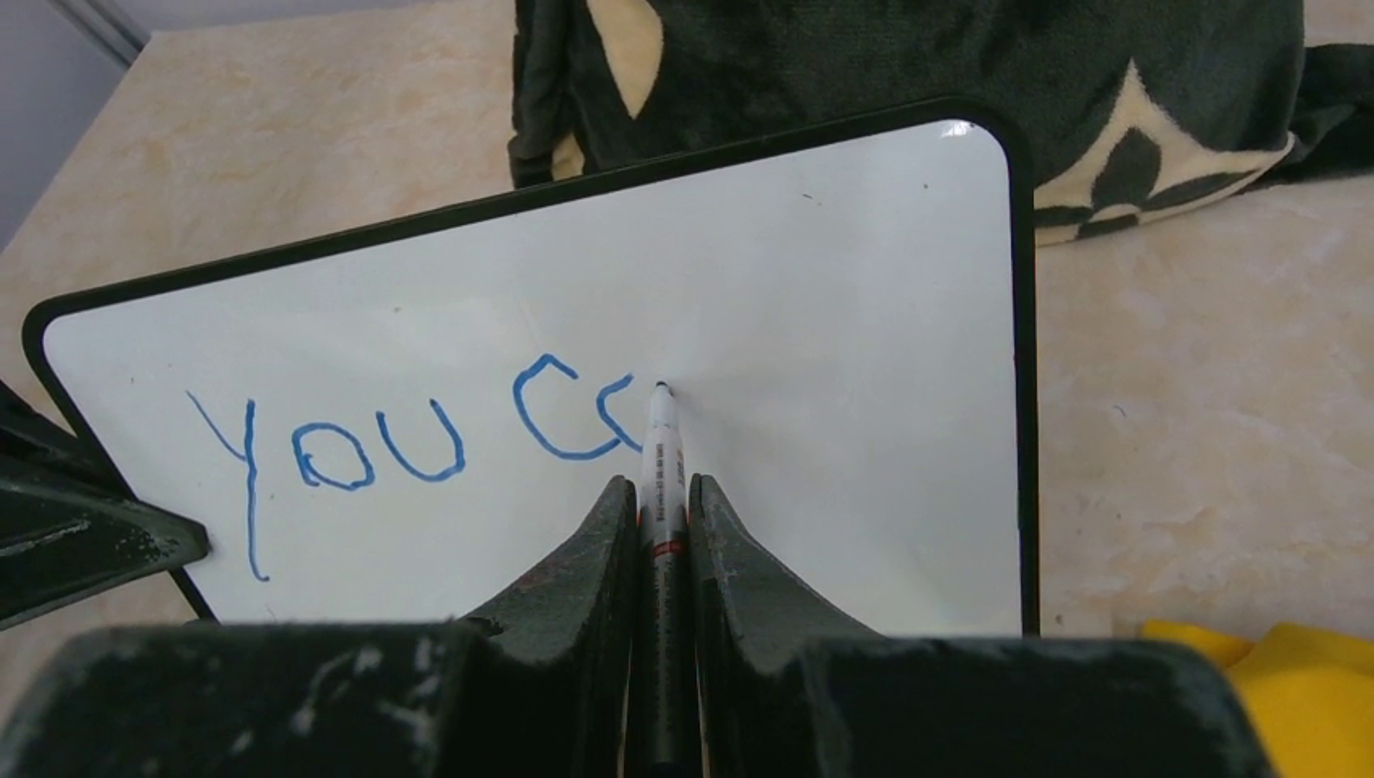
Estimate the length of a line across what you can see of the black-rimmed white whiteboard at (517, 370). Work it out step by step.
Real span: about 30.5 cm
Opposite edges: (39, 370), (1031, 370)
Apparent span = 1031 - 39 = 992 px
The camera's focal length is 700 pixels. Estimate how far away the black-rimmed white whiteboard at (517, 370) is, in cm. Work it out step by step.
Depth = focal length * real span / apparent span = 700 * 30.5 / 992 = 21.5 cm
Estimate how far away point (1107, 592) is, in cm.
28.5
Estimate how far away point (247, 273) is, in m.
0.201
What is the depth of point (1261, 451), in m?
0.296
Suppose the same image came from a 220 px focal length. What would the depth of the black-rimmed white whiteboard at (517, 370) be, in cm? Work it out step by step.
Depth = focal length * real span / apparent span = 220 * 30.5 / 992 = 6.8 cm
